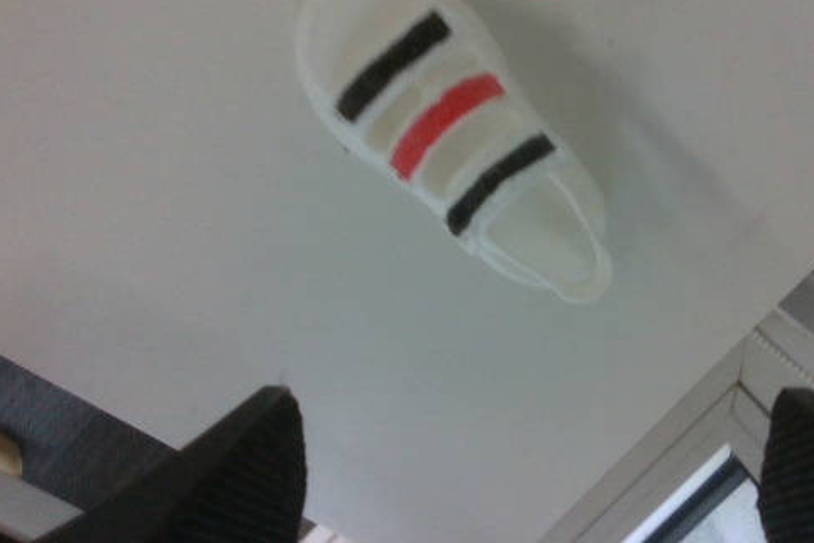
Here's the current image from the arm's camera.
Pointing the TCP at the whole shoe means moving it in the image up.
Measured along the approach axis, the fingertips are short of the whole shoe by 116 millimeters.
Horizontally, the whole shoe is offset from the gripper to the left.
